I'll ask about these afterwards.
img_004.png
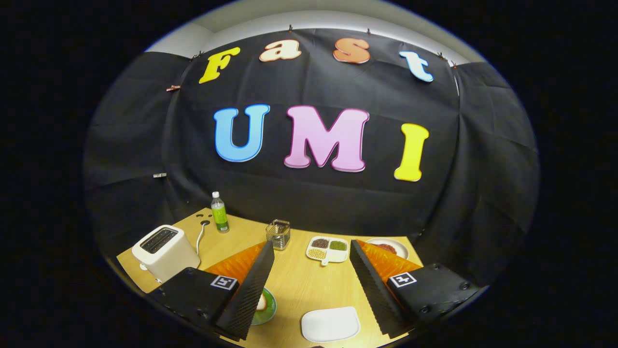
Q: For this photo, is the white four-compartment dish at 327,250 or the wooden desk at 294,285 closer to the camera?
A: the wooden desk
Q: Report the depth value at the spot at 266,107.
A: about 66.8 cm
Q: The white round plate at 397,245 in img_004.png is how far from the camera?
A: about 55.1 cm
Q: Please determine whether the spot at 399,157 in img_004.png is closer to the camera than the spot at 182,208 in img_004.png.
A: yep
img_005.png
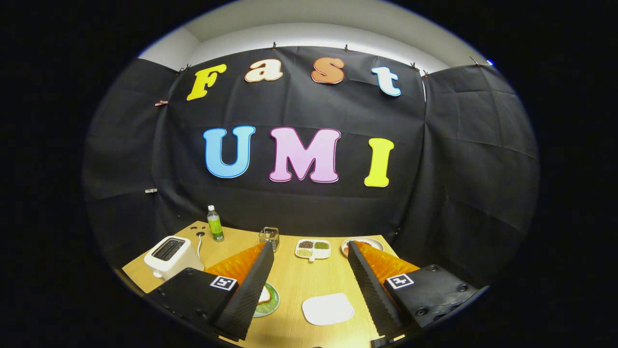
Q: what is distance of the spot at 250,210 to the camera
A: about 85.5 cm
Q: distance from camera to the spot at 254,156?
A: about 81.1 cm
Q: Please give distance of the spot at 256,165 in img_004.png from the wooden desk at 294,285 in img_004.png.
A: about 62.8 cm
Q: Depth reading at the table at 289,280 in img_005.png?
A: about 46.7 cm
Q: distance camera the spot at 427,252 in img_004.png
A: about 68.9 cm
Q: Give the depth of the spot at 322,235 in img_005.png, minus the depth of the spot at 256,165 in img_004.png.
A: 15.4 cm
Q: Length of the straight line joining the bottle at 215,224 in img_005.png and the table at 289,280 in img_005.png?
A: about 46.2 cm
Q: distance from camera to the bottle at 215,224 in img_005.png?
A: about 63.9 cm
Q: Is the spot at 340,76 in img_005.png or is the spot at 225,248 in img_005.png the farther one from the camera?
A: the spot at 340,76 in img_005.png
